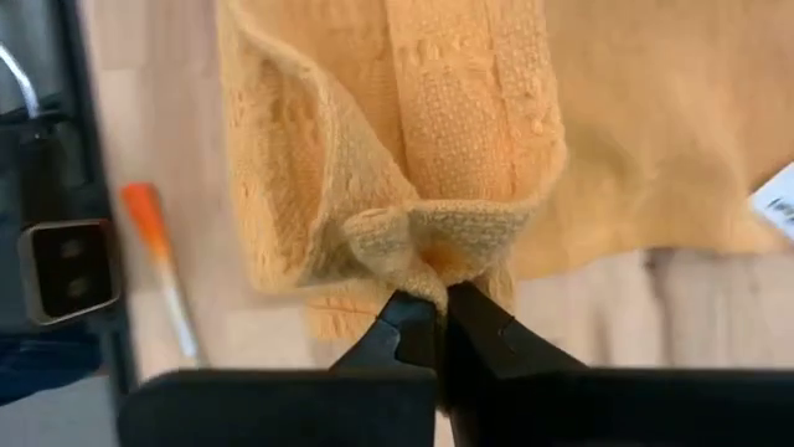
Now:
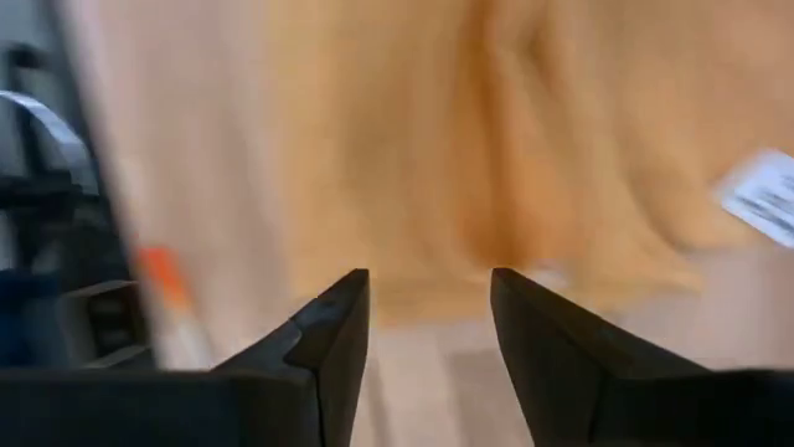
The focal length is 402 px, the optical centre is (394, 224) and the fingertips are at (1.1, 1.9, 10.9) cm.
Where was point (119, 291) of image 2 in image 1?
[84, 229]
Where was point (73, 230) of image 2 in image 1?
[26, 151]
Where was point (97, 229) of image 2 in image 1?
[66, 151]
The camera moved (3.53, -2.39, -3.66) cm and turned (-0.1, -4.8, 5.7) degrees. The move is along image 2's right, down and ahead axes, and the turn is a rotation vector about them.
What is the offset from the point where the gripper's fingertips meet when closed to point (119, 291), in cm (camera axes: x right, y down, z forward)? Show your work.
Same point in image 1: (84, 229)
Lens distortion: small
Without the rotation = (84, 229) rotated by (0.1, 4.8, -5.7) degrees = (136, 255)
Parallax in y = 255 - 291 = -36 px
Pixels from centre = 255 - 224 = 31 px
Depth = (focal length * move down - pixels from centre * move ahead) / parallax = (402 * (-2.39) - 31 * (-3.66)) / (-36) = (-960.78 - (-113.46)) / (-36) = -847.32 / (-36) = 23.5 cm
Right of the camera: about -16.2 cm
Down from the camera: about 4.0 cm
Offset = (right, down, depth) - fingertips = (-16.2, 4.0, 23.5) - (1.1, 1.9, 10.9) = (-17.3, 2.1, 12.6) cm
Between the fingers? no
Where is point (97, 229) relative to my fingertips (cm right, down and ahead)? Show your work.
Same point in image 1: (66, 151)
Lens distortion: small
Without the rotation = (66, 151) rotated by (0.1, 4.8, -5.7) degrees = (113, 184)
Parallax in y = 184 - 229 = -45 px
Pixels from centre = 184 - 224 = -40 px
Depth = (focal length * move down - pixels from centre * move ahead) / parallax = (402 * (-2.39) - (-40) * (-3.66)) / (-45) = (-960.78 - 146.4) / (-45) = -1107.18 / (-45) = 24.6 cm
Right of the camera: about -18.4 cm
Down from the camera: about 0.3 cm
Offset = (right, down, depth) - fingertips = (-18.4, 0.3, 24.6) - (1.1, 1.9, 10.9) = (-19.5, -1.6, 13.7) cm
Between the fingers? no
